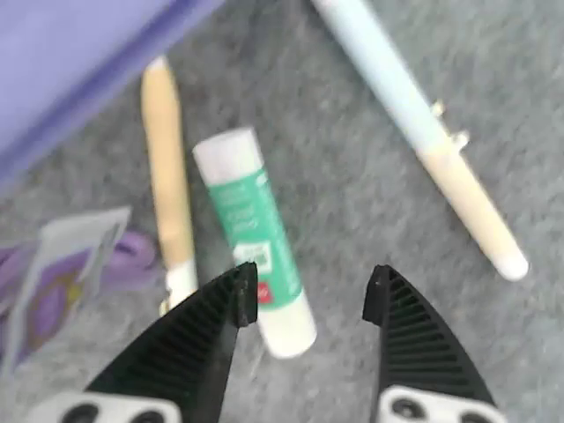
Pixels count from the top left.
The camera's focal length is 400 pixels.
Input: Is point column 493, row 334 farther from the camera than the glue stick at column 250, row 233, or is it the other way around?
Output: Point column 493, row 334, it's more distant.
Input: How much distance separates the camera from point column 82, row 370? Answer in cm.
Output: 15.7 cm from the camera.
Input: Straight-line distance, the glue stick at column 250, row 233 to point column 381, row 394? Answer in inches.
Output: Around 3.0 in.
